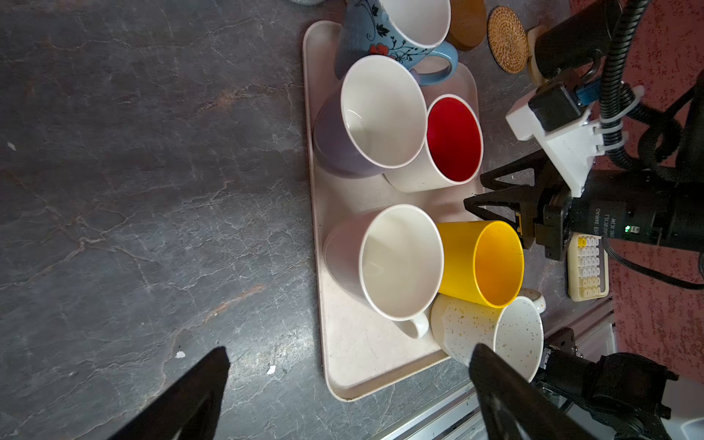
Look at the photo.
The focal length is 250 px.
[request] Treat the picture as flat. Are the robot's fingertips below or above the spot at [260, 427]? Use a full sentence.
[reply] The robot's fingertips appear above the spot at [260, 427] in the picture.
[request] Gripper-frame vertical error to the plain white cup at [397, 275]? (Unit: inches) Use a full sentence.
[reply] The gripper's vertical error to the plain white cup at [397, 275], expressed in its own frame, is 2.6 in down.
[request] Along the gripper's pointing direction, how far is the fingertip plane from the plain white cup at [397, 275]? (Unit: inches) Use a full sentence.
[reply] Ignoring sideways offset, the plain white cup at [397, 275] is ahead of the fingertips along the gripper's pointing direction by 5.0 in.
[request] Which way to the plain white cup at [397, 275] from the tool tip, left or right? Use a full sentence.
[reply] In the photo, the plain white cup at [397, 275] is found to the right of the gripper.
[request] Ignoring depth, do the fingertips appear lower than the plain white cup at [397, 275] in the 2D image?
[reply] Yes.
